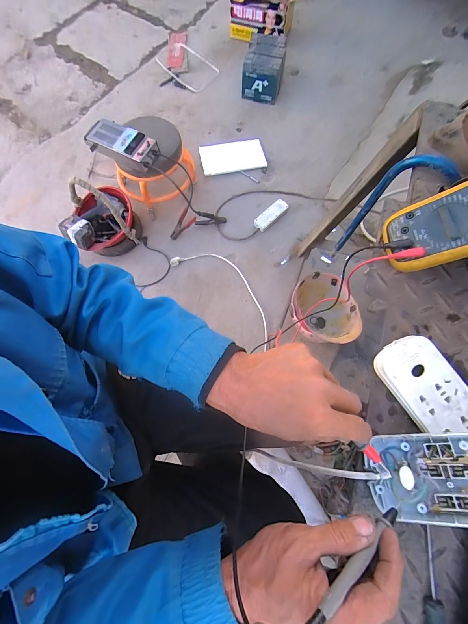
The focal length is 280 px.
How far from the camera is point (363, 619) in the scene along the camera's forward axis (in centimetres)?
19.8

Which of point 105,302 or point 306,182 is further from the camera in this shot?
point 306,182

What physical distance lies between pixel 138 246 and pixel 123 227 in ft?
0.413

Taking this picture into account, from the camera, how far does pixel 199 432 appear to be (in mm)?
463

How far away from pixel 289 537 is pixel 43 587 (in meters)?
0.202

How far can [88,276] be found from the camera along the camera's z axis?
32.5 cm

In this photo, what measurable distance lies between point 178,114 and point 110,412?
171.4cm

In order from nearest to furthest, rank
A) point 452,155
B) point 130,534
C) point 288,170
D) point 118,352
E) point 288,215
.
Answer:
point 118,352
point 130,534
point 452,155
point 288,215
point 288,170

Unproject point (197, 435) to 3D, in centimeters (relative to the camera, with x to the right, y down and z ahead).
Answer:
(-6.0, 20.2, 46.6)

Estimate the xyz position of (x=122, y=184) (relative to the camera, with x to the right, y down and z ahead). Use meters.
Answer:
(-0.514, -0.585, 1.306)

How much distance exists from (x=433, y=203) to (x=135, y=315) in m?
0.385

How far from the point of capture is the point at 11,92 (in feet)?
5.523

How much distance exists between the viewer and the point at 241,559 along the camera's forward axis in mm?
252

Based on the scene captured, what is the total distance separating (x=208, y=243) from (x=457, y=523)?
1163 mm

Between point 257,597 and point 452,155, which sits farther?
point 452,155

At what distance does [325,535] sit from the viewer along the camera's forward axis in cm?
23.6

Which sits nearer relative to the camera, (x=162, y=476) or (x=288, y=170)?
(x=162, y=476)

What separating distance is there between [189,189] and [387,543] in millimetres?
1373

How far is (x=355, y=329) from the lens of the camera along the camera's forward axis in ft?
3.137

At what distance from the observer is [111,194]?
3.818 feet

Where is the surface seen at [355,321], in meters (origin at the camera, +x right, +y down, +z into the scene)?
(0.437, 0.035, 1.017)

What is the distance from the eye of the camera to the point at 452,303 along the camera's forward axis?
0.387 meters

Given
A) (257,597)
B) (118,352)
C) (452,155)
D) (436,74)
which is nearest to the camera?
(257,597)
